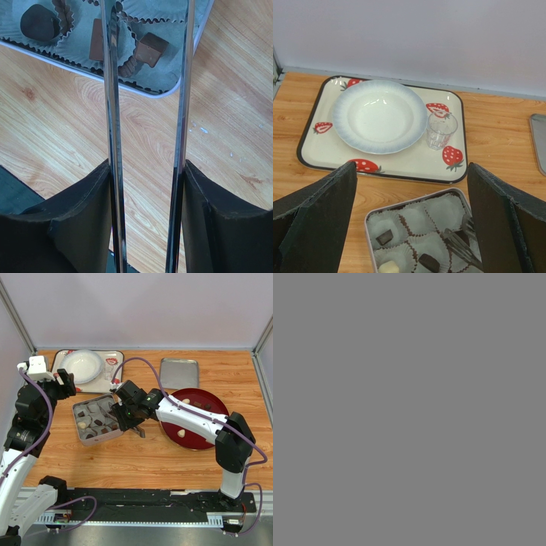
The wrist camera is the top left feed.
Of pixel x=264, y=104 and the chocolate seen at x=152, y=50, the camera is closer to the chocolate seen at x=152, y=50.
Pixel x=89, y=121 appears at a camera distance of 276mm.
Looking at pixel x=258, y=85 and pixel x=200, y=260, what sits nearer the lens is pixel x=200, y=260.
The actual distance between the chocolate seen at x=152, y=50 and pixel x=170, y=32 is close to 29mm.
